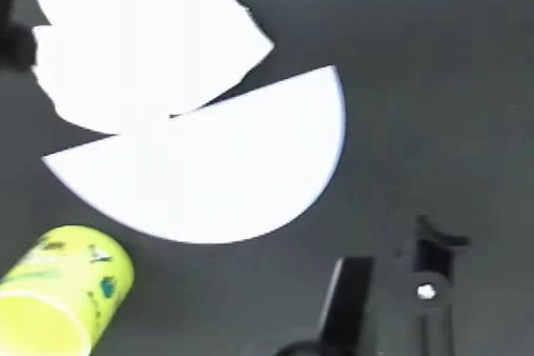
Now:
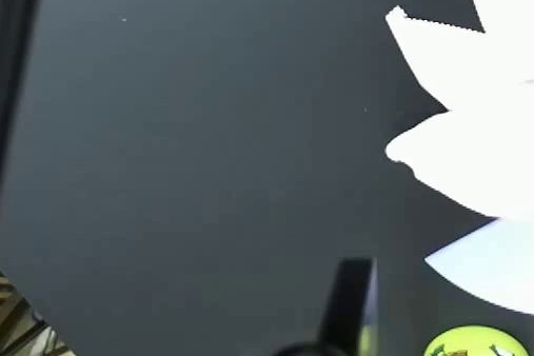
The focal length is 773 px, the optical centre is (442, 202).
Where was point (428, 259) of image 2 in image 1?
[45, 159]
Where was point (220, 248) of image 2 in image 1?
out of view
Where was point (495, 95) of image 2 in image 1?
[108, 31]
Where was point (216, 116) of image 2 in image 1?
out of view
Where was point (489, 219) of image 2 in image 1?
[100, 137]
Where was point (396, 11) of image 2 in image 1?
out of view
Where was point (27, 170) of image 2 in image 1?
out of view
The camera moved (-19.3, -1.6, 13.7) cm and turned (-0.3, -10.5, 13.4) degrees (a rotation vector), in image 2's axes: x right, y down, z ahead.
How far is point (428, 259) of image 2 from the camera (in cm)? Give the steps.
In image 1: (45, 159)
Lens distortion: small
Corrected for the turn = (45, 159) rotated by (0.3, 10.5, -13.4) degrees = (210, 229)
Disparity in x = 210 - 428 = -218 px
Pixels from centre = 210 - 442 = -232 px
Depth = (focal length × move right - pixels from centre × move ahead) / disparity = (773 × (-19.3) - (-232) × 13.7) / (-218) = (-14918.9 - (-3178.4)) / (-218) = -11740.5 / (-218) = 53.9 cm
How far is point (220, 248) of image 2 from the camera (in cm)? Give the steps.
In image 1: out of view, so can't triangulate
Estimated depth ≈ 54.9 cm
